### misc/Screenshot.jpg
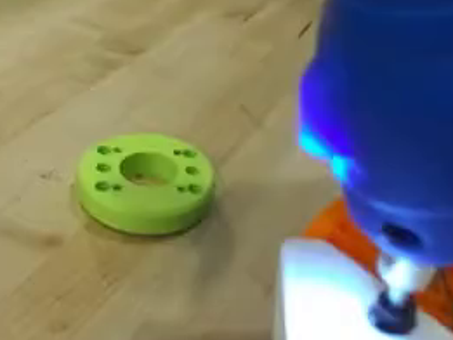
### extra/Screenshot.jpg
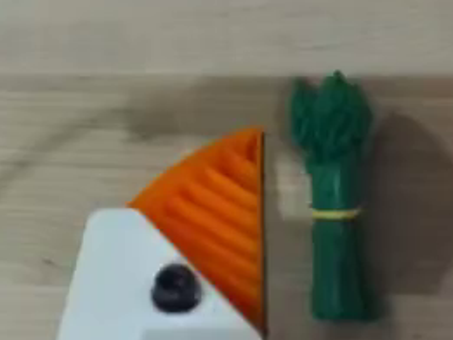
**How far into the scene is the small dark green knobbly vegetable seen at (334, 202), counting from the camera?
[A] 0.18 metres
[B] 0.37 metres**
[A] 0.18 metres

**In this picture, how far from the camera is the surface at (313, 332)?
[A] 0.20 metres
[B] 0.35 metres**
[A] 0.20 metres

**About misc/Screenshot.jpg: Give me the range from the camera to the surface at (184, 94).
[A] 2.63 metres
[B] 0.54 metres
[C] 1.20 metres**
[B] 0.54 metres

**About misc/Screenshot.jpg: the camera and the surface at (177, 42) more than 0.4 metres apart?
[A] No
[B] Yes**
[B] Yes

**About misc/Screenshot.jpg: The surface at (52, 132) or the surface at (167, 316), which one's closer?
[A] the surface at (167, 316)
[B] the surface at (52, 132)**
[A] the surface at (167, 316)

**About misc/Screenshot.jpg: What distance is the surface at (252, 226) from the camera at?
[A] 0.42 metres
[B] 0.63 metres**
[A] 0.42 metres

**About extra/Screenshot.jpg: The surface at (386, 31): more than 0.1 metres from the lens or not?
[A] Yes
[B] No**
[A] Yes

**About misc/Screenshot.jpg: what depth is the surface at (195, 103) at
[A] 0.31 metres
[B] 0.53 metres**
[B] 0.53 metres

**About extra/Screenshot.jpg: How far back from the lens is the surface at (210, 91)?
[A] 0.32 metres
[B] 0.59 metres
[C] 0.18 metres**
[C] 0.18 metres

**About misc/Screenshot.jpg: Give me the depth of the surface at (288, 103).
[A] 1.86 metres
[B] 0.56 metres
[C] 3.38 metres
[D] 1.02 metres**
[B] 0.56 metres

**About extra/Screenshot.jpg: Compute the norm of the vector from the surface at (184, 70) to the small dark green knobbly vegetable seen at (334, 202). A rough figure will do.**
0.06 metres

